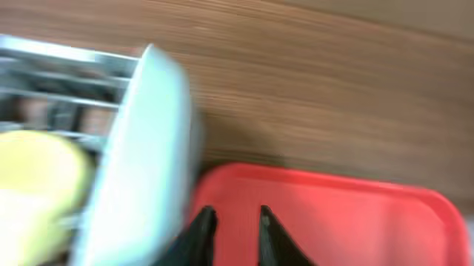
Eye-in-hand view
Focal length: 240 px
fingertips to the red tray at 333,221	8.1 in.
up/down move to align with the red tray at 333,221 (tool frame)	5.1 in down.
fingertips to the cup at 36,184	4.8 in.
